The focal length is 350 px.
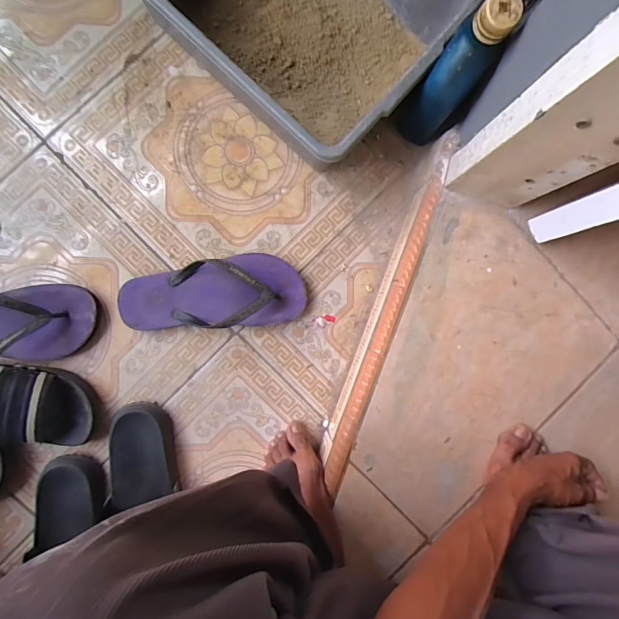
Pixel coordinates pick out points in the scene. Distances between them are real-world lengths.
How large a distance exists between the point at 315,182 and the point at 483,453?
0.470 meters

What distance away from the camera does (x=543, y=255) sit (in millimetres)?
506

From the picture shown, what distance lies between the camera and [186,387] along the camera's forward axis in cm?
54.1

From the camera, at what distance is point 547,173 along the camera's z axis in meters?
0.393

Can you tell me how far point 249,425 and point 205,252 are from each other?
0.905ft

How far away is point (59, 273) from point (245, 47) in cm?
44.2

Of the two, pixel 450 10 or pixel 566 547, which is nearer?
pixel 566 547

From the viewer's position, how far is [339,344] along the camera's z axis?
554mm

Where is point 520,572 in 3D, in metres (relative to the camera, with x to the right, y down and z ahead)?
(0.229, 0.286, 0.382)

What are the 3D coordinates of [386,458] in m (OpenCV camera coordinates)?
(0.108, 0.209, 0.491)

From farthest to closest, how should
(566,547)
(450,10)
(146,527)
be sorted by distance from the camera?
(450,10), (566,547), (146,527)

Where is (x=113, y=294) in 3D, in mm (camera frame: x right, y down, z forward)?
(-296, -22, 529)

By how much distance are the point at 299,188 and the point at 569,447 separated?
21.81 inches

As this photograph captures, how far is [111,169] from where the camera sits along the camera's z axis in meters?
0.525

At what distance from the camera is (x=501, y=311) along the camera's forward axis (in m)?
0.499

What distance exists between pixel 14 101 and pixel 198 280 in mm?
378

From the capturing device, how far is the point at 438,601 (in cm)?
26.5

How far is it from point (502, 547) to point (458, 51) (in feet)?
1.713

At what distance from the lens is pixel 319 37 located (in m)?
0.523

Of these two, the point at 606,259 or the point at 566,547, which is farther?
the point at 606,259

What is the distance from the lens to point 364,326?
55.6 centimetres

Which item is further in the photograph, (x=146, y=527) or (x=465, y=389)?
(x=465, y=389)

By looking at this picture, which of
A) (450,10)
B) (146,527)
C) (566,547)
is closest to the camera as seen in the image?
(146,527)
